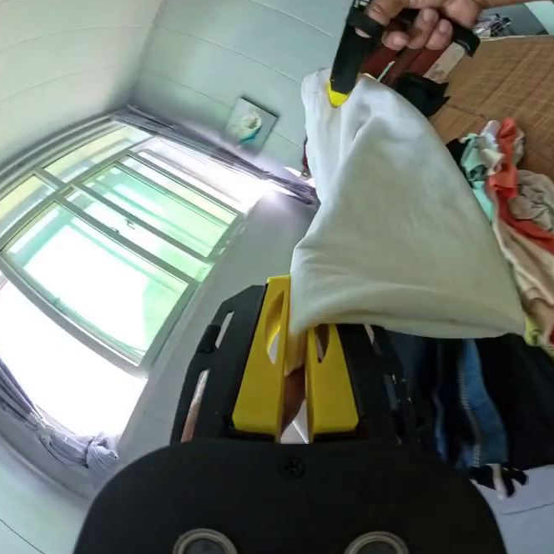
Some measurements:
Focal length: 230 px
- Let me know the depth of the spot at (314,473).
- 4.2 cm
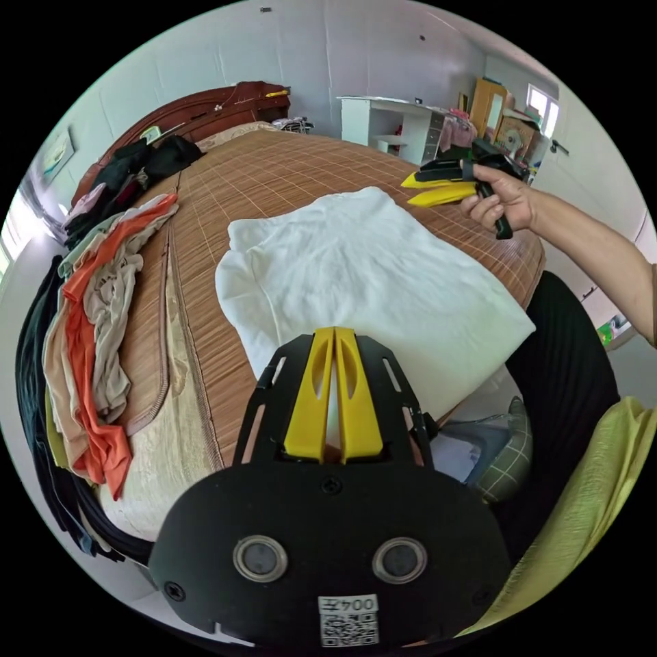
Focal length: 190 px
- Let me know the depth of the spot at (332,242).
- 29.8 cm
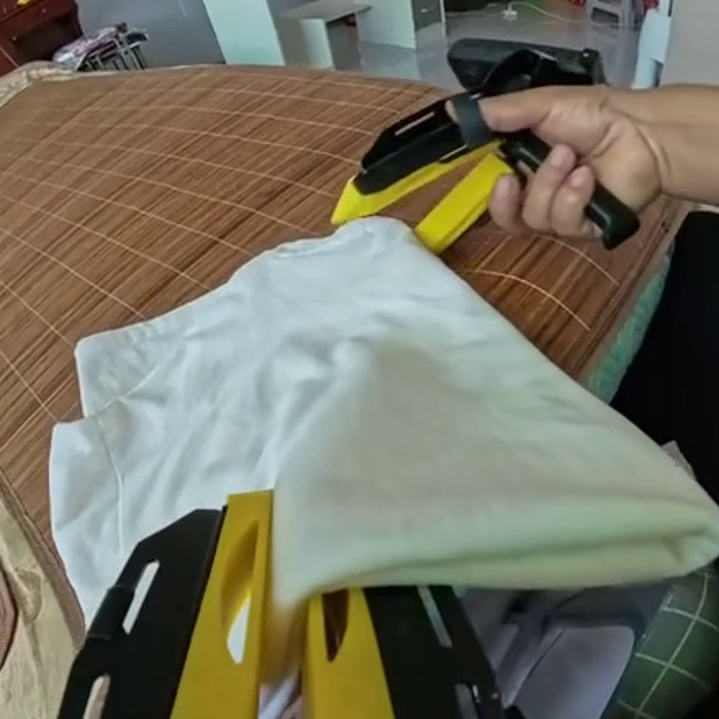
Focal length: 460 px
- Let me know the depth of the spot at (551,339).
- 37.6 cm
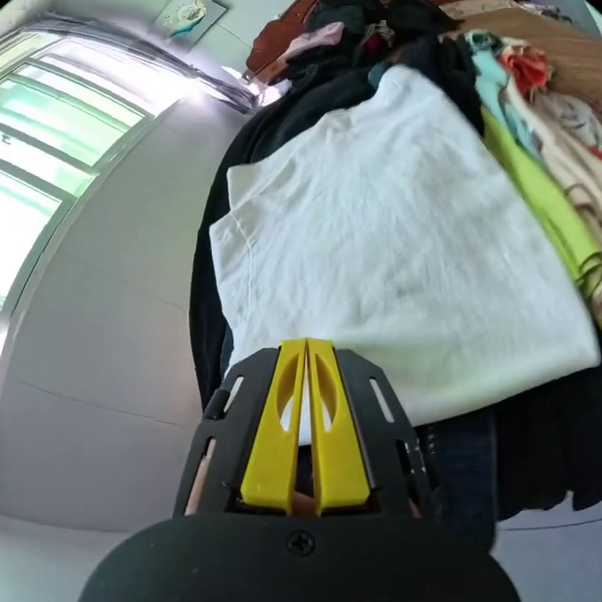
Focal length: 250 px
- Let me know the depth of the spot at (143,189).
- 144.1 cm
